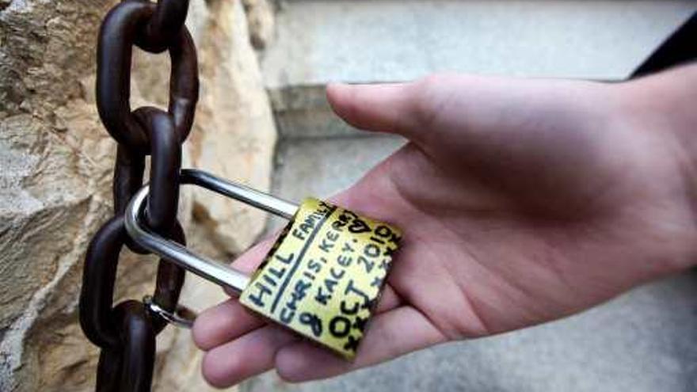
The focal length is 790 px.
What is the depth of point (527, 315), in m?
0.30
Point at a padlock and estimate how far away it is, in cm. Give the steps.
Pixel: (297, 264)
Endpoints: (128, 210), (380, 291)
Size in the image = √((380 − 128)² + (291 − 210)²) = 265 px
Real size ≈ 9.0 cm
Distance from the camera = focal length × real size ÷ size in the image = 790 × 9.0 ÷ 265 = 26.8 cm
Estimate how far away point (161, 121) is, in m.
0.24
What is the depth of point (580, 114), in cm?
28.2
